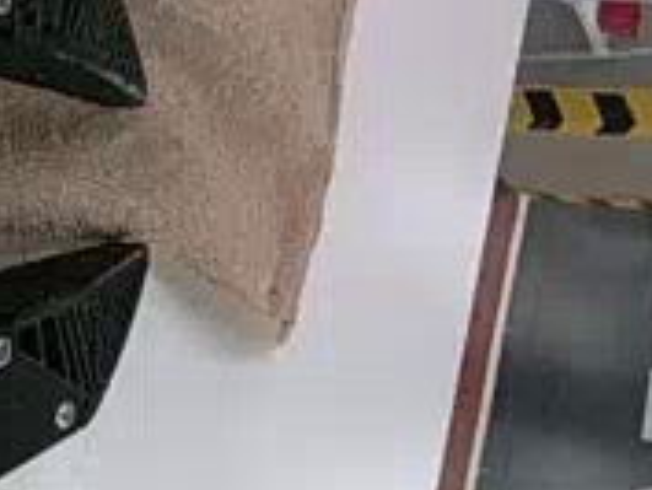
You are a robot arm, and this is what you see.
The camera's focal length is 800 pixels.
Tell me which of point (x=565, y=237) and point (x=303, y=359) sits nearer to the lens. Point (x=303, y=359)
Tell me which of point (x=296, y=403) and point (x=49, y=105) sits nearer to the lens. Point (x=49, y=105)
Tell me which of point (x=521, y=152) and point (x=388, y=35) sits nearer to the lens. Point (x=388, y=35)
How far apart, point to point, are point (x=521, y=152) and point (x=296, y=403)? 2198mm
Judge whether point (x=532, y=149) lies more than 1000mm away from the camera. Yes
